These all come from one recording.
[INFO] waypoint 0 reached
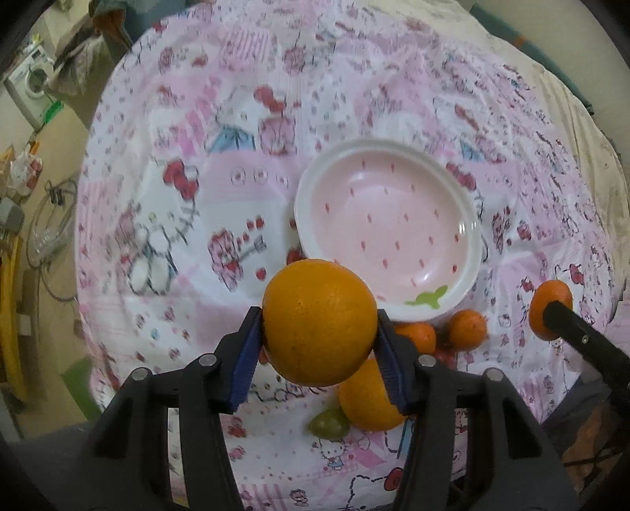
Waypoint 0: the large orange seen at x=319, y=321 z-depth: 9 cm
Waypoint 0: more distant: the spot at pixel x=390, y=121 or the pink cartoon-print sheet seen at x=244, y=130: the spot at pixel x=390, y=121
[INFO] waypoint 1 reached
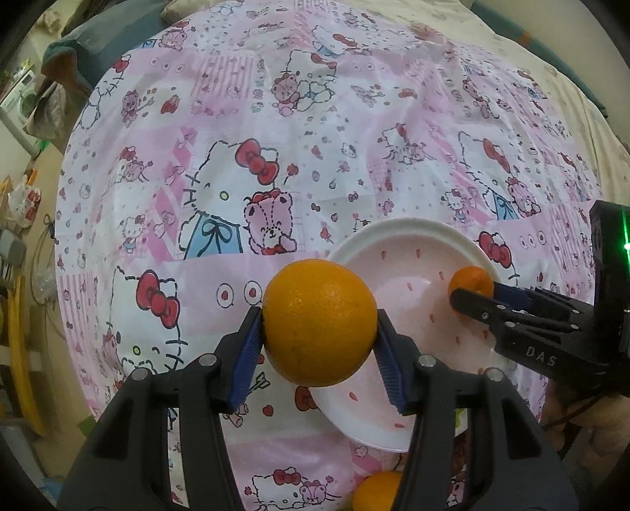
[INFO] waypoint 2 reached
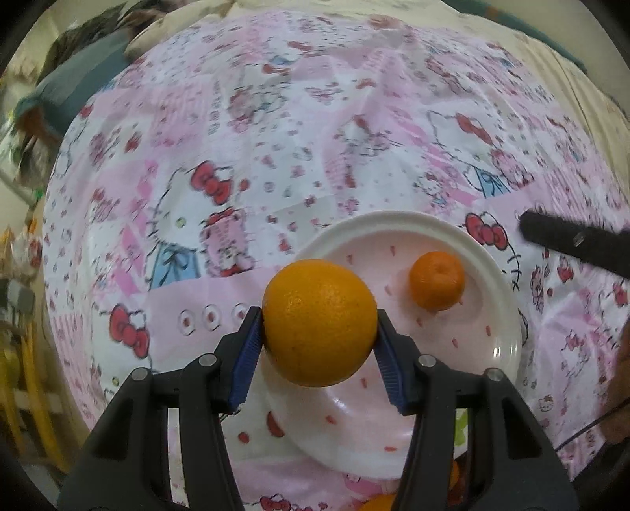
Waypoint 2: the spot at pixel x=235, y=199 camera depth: 20 cm
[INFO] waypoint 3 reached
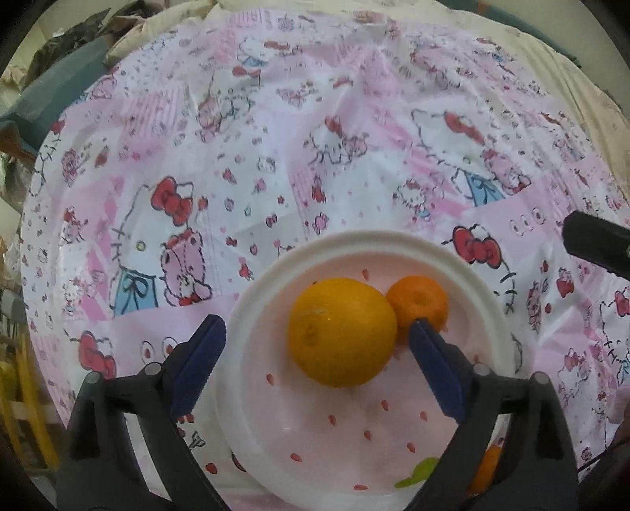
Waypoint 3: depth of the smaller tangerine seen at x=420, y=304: 13 cm
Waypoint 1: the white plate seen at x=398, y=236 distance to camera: 20 cm
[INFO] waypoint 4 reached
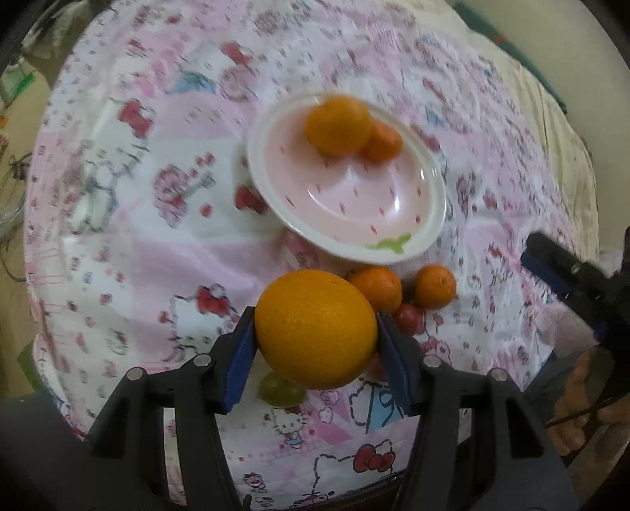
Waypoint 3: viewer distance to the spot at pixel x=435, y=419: 13 cm
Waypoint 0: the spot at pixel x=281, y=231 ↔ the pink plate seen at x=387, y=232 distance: 11 cm
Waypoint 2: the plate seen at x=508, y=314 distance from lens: 14 cm
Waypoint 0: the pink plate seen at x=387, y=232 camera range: 24 cm
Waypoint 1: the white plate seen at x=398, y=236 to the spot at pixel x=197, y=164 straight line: 21 cm
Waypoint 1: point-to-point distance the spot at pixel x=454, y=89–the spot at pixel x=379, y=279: 35 cm
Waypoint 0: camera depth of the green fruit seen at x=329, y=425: 15 cm
